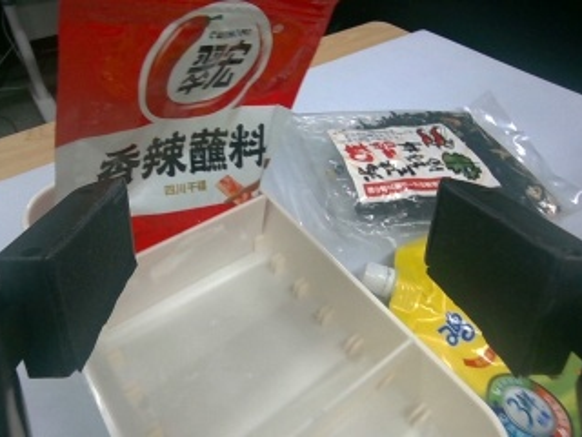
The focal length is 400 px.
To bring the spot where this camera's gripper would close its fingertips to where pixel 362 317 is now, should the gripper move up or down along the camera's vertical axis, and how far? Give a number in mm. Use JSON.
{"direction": "down", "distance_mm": 62}

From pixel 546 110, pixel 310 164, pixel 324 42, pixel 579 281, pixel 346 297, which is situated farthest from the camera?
pixel 324 42

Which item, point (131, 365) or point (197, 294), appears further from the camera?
point (197, 294)

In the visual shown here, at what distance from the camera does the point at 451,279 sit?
0.323 feet

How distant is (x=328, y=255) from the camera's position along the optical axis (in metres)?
0.24

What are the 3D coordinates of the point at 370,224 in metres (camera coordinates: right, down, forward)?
(0.059, 0.005, 0.307)

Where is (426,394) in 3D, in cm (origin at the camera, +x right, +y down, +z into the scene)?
(7.1, 9.2, 21.3)

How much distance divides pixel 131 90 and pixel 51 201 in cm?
8.5

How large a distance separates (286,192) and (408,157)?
0.363 ft

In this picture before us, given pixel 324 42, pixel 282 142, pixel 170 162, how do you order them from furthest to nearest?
pixel 324 42
pixel 282 142
pixel 170 162

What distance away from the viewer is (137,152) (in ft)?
0.62

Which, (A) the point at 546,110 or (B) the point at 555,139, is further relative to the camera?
(A) the point at 546,110

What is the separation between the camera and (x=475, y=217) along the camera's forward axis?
0.09 meters

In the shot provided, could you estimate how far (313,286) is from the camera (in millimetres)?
260

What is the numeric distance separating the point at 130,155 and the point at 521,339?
17.3 cm

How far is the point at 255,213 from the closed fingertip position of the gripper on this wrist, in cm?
15.8

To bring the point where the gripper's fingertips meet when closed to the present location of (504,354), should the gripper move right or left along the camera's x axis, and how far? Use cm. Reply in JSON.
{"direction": "right", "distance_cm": 4.8}

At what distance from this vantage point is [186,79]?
0.18 meters

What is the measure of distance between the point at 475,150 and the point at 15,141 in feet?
1.49

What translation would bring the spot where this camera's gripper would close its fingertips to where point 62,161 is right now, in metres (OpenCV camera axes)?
(-0.092, -0.020, 0.051)

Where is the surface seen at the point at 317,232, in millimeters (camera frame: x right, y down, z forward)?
(21, 11, 321)

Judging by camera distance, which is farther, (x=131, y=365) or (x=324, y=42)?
(x=324, y=42)

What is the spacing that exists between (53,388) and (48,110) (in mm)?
1568

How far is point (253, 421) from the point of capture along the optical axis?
21.7 centimetres

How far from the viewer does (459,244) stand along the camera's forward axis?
9.5 cm

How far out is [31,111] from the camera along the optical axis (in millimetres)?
1448

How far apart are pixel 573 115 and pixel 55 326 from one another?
59.4 cm
